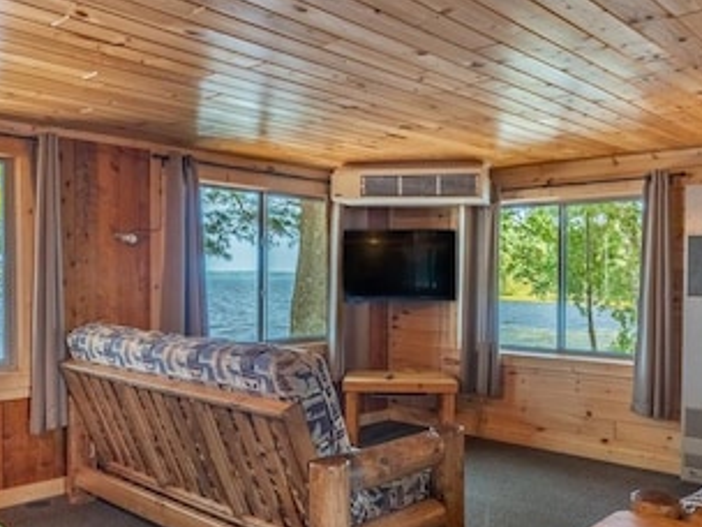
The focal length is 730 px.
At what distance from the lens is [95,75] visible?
10.9ft

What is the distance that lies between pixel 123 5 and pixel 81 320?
253cm

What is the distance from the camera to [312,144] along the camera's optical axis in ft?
16.5

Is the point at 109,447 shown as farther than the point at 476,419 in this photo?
No

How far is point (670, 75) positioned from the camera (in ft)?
10.3

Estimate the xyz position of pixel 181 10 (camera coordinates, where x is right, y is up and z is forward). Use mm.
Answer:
(-553, 825, 2479)

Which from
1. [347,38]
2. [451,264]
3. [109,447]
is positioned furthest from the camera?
[451,264]

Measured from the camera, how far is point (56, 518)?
4.00 m

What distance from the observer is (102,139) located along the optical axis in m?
4.58

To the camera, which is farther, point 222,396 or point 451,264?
point 451,264

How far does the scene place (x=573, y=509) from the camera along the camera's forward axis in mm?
4106

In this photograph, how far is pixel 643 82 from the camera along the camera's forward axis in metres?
3.25

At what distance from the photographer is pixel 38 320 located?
419cm

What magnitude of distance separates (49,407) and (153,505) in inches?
37.4

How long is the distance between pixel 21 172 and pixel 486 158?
123 inches

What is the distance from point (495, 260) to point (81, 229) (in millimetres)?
3037

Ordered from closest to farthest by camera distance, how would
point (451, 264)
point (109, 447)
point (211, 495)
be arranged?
point (211, 495)
point (109, 447)
point (451, 264)

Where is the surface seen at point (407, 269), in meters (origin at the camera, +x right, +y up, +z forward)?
(0.47, -0.06, 5.94)

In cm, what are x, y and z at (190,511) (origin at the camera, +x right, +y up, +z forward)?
(-77, -120, 351)

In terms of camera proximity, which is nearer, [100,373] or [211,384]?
[211,384]

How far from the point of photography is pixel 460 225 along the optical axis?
5.89 meters

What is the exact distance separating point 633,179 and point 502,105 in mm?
1874

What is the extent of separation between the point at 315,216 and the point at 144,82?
2797 mm
